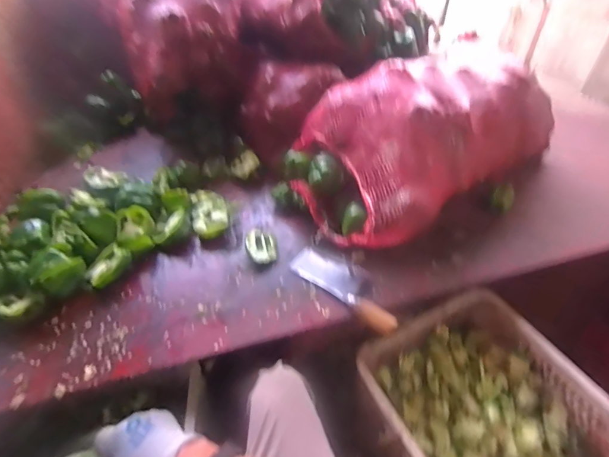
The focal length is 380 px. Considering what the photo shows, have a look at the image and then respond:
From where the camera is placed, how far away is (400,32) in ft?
4.440

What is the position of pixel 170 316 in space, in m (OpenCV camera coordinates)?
(-0.274, 0.175, 0.780)

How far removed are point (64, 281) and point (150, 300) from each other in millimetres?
196

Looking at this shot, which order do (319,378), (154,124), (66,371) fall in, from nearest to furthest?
(66,371), (319,378), (154,124)

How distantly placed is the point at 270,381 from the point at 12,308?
59.1 cm

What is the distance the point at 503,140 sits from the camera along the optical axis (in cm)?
92.7

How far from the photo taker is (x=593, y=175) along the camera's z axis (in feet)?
3.561

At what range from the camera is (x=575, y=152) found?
1.149 meters

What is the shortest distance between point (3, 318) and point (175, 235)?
384mm

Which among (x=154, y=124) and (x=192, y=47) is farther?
(x=154, y=124)

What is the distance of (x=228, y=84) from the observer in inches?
54.80

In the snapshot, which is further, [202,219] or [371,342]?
[202,219]

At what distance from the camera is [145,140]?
1.424m

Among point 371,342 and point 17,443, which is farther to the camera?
point 17,443

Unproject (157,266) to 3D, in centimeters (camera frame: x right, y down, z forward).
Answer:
(-35.1, 8.7, 90.4)

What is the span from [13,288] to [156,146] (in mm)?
696

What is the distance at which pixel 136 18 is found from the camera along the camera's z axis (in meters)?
1.239

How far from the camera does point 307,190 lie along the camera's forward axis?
3.024ft

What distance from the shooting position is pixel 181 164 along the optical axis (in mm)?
1153

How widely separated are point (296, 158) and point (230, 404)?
2.289 feet

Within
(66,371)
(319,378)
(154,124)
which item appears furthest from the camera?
(154,124)

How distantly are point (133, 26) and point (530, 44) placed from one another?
227.0 cm

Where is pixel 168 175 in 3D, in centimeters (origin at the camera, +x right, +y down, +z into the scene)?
(-40.3, -15.9, 109.7)
